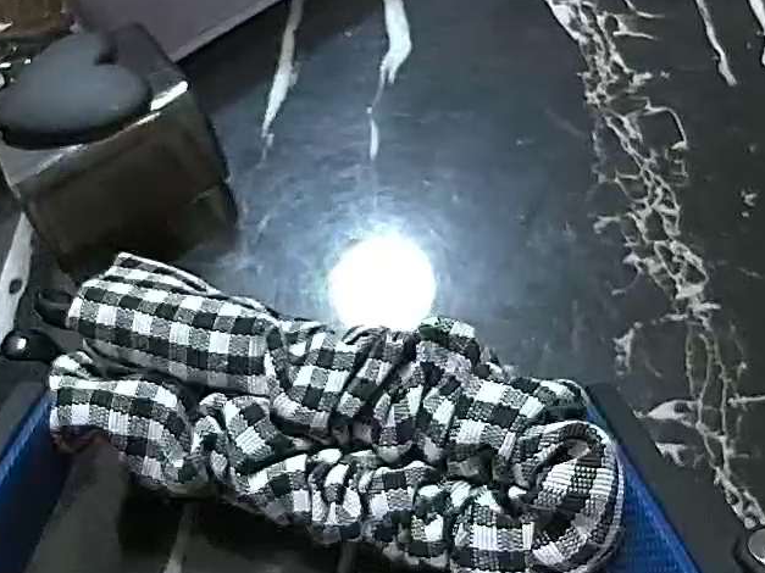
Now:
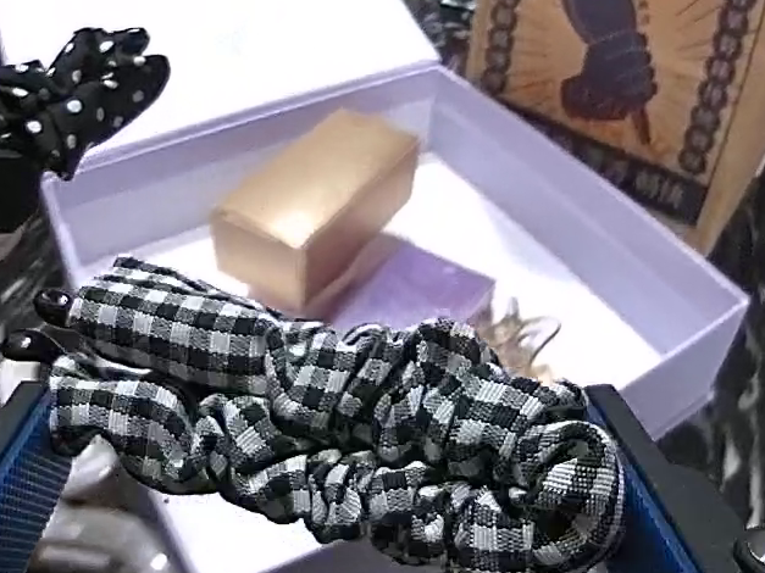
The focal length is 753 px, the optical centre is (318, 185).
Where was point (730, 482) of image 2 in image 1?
out of view
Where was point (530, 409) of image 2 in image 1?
on the gripper
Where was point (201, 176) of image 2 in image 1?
out of view
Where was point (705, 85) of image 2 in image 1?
out of view
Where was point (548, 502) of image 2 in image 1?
on the gripper
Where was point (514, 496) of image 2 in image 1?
on the gripper
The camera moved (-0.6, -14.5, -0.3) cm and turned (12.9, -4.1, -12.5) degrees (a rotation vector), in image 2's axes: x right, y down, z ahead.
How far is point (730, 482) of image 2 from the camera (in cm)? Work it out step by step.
Same point in image 1: out of view, so can't triangulate
Estimated depth ≈ 24.7 cm
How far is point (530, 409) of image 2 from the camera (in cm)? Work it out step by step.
Same point in image 1: it moves with the camera, so can't triangulate
Estimated depth ≈ 9.1 cm
